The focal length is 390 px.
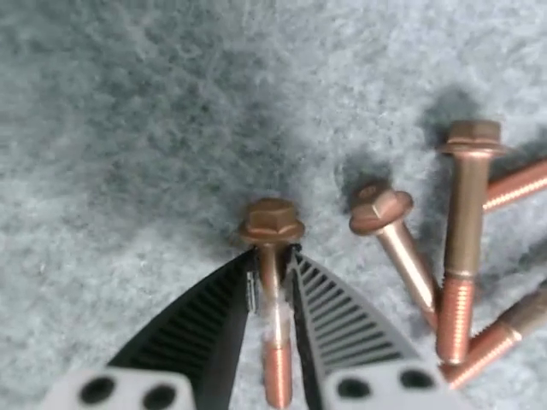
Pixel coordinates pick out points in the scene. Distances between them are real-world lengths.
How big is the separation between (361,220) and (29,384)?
127mm

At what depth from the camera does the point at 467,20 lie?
0.343 ft

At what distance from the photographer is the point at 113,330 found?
13.3 centimetres

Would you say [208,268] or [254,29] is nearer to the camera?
[254,29]

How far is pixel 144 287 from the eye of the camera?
13.0 cm

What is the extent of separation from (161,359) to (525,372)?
0.127 metres

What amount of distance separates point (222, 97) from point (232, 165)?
20 mm

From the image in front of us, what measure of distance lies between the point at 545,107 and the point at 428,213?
45 mm

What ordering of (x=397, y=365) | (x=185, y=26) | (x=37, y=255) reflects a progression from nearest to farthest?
(x=397, y=365), (x=185, y=26), (x=37, y=255)

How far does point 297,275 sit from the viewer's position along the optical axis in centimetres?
11.0

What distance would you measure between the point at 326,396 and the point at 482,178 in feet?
0.255

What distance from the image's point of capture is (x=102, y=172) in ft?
0.389

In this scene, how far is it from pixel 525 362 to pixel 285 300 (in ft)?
0.294

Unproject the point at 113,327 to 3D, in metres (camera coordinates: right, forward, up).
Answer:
(-0.055, 0.133, -0.042)

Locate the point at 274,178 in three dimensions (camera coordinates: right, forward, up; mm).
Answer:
(0, 115, 8)

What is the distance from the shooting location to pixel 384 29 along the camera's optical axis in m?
0.104

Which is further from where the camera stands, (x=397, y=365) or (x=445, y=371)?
(x=445, y=371)

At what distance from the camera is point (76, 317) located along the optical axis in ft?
0.429

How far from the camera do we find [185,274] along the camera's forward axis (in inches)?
5.07

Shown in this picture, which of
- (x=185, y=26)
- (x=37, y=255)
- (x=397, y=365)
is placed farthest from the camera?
(x=37, y=255)

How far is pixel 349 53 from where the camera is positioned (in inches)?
4.12

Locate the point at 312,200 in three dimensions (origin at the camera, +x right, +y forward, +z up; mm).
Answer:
(12, 117, 1)

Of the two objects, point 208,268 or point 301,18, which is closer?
point 301,18
